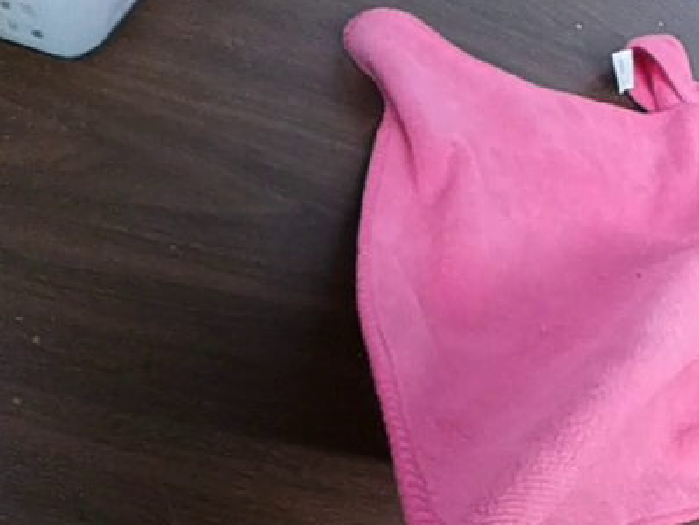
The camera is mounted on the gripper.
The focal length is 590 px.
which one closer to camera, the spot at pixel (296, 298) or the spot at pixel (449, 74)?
the spot at pixel (296, 298)
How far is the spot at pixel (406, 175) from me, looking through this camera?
22.8cm
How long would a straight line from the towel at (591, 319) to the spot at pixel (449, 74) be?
13.0cm
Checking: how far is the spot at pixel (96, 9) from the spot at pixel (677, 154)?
30.0cm
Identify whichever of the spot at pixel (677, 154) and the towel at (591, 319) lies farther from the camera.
the spot at pixel (677, 154)
